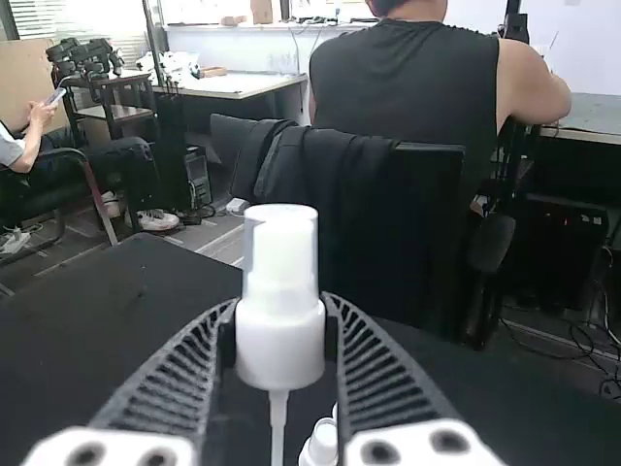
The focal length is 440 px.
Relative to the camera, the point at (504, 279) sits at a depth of 1.57m.
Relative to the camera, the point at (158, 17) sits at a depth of 2.75m.
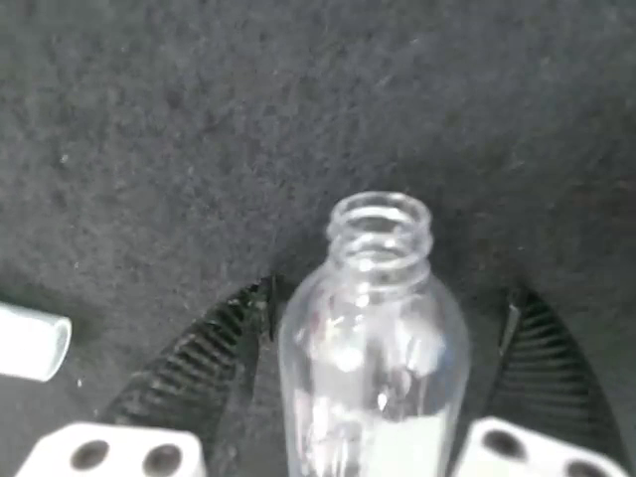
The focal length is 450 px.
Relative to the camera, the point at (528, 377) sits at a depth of 0.09m.
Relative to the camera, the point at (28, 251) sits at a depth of 0.12m.
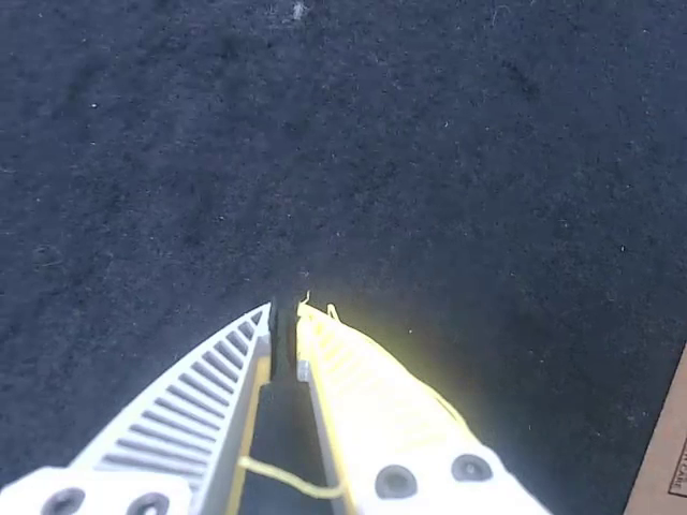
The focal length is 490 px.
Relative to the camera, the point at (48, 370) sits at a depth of 0.15m.
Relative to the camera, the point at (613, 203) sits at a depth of 0.20m.
